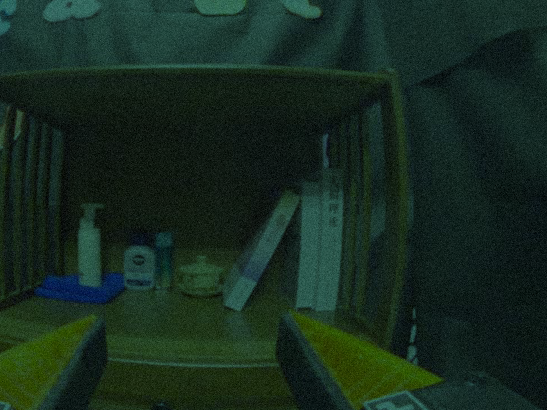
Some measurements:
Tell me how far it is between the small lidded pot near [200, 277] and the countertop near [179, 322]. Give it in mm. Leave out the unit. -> 130
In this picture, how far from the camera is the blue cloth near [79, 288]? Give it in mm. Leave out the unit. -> 501
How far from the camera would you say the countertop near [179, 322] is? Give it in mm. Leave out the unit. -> 471
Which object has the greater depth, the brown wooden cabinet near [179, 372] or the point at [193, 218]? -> point at [193, 218]
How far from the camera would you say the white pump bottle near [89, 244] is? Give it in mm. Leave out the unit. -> 554
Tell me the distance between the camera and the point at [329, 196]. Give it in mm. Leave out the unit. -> 535
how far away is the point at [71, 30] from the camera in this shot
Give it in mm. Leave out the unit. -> 920
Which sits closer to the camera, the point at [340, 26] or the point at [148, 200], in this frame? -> point at [148, 200]
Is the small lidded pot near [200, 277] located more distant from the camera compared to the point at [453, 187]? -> No.
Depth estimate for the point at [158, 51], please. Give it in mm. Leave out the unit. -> 989
